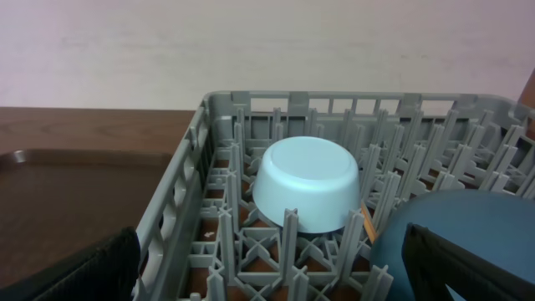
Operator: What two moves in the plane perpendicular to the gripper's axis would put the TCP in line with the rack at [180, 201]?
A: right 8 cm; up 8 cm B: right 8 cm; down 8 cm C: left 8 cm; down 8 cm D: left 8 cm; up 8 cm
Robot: C: left 8 cm; down 8 cm
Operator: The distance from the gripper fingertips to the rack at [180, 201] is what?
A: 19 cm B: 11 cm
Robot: A: 19 cm
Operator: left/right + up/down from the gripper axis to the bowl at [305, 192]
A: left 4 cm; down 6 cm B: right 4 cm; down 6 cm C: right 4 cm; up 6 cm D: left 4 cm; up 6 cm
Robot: B: right 4 cm; down 6 cm
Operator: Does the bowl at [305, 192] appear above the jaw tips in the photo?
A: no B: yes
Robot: B: yes
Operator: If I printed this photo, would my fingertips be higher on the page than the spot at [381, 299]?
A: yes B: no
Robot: A: yes
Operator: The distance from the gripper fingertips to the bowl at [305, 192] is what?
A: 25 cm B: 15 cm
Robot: B: 15 cm
